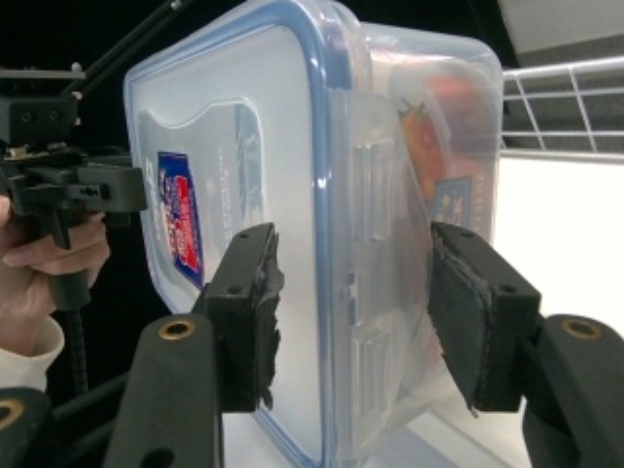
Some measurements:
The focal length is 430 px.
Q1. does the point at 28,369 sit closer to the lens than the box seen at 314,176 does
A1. No

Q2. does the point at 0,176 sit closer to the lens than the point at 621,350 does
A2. No

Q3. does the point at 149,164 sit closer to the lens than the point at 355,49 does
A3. No

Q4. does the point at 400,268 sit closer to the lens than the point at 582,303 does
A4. Yes

